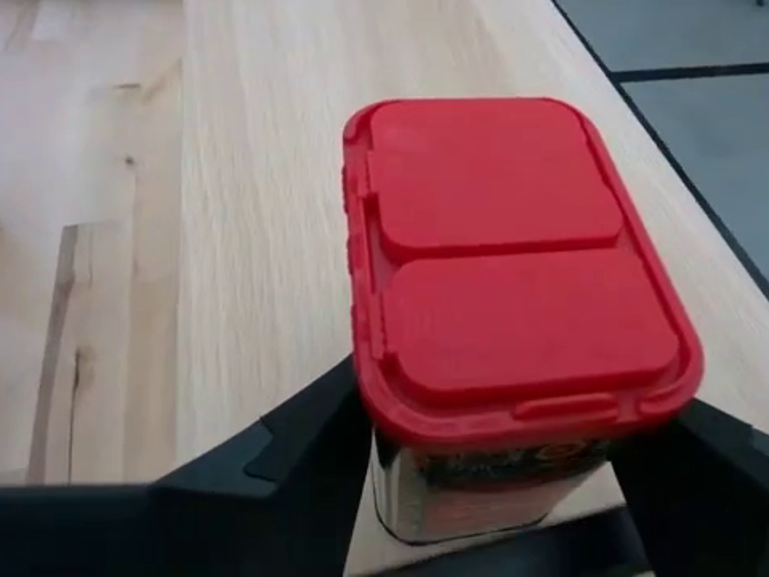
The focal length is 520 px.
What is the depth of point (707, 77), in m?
1.992
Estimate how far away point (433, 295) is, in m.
0.069
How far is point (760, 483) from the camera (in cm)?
6.0
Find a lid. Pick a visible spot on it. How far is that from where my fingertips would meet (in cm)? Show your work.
Where the fingertips would meet: at (490, 381), depth ~ 10.9 cm
Lid: at (526, 345), depth ~ 6.7 cm
Forward = object depth - fingertip depth = 6.7 - 10.9 = -4.2 cm
Right of the fingertips ~ 0.1 cm
Down from the fingertips ~ -1.2 cm
Straight-line distance = sqrt(forward**2 + right**2 + down**2) = sqrt((-4.2)**2 + 0.1**2 + (-1.2)**2) = 4.4 cm
